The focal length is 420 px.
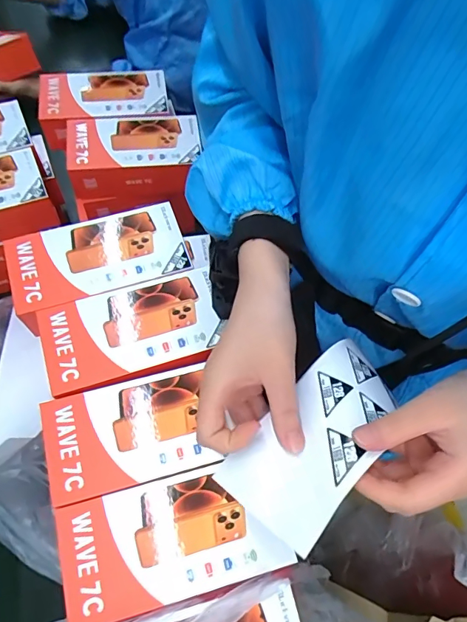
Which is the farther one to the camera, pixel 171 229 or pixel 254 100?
pixel 171 229

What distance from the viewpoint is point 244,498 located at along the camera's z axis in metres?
0.268

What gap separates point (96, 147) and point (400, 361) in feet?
1.570

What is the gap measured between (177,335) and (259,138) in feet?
0.621

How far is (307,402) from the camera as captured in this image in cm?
30.2

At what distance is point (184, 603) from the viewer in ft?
1.020

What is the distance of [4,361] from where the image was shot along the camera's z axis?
0.520 metres

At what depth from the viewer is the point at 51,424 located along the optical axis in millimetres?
363

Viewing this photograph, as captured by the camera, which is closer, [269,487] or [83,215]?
[269,487]

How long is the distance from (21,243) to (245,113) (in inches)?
10.35

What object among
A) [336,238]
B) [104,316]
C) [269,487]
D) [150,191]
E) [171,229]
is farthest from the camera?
[150,191]

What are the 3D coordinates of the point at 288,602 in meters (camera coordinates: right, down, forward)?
(0.042, 0.226, 0.314)

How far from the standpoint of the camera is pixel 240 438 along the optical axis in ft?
0.907

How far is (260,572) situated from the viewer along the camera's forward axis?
12.71 inches

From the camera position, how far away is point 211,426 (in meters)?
0.275

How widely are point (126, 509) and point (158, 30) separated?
731 millimetres

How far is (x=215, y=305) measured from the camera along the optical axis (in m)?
0.370

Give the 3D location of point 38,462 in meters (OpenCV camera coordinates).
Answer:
(-0.204, 0.159, 0.429)

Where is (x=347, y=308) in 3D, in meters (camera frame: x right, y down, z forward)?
(0.110, -0.002, 0.411)

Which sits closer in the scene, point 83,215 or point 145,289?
point 145,289

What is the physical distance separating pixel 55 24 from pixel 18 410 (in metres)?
1.033

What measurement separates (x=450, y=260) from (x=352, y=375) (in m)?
0.108

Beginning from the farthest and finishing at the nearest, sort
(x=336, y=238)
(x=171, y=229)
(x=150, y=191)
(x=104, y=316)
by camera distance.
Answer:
(x=150, y=191), (x=171, y=229), (x=104, y=316), (x=336, y=238)
